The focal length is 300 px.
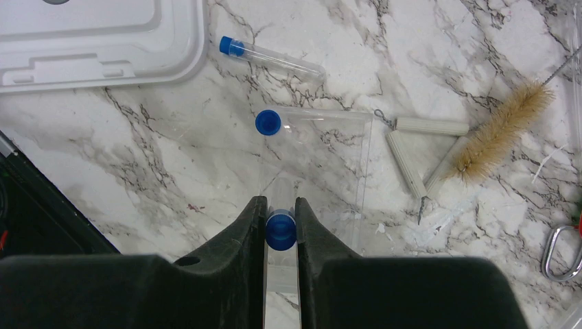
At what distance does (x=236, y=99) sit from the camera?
0.24m

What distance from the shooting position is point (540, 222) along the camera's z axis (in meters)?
0.24

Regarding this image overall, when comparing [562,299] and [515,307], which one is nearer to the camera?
[515,307]

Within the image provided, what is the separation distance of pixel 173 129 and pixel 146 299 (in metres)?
0.23

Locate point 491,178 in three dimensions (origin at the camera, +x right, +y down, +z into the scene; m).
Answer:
(0.159, 0.010, 0.236)

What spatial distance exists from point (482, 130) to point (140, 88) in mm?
268

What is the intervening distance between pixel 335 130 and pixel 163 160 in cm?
14.3

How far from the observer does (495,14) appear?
0.23 meters

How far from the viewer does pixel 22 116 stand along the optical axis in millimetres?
249

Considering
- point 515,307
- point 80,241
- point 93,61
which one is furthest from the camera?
point 80,241

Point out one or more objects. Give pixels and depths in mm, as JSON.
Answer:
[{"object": "white lid", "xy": [103, 42], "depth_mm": 227}]

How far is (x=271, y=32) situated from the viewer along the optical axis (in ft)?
0.77

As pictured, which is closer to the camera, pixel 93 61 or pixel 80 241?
pixel 93 61

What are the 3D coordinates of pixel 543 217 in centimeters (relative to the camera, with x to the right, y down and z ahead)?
(20.2, 4.1, 23.6)

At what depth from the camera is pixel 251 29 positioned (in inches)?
9.29

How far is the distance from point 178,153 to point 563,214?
316mm

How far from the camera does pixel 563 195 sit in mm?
234

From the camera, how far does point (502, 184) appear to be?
23.6 centimetres
